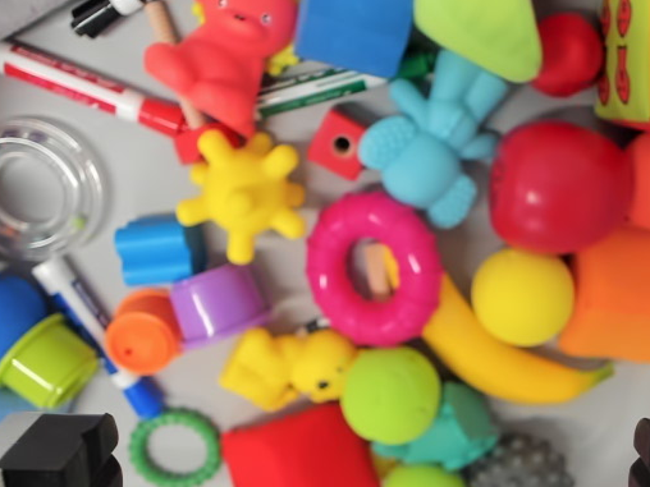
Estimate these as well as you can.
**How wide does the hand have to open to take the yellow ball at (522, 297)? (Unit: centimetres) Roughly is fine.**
6

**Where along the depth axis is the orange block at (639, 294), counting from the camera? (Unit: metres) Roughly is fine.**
0.39

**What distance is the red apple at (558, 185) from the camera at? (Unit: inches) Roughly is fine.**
14

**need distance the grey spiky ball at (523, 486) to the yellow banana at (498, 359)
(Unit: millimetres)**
82

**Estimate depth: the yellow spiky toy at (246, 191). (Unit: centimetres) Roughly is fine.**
35

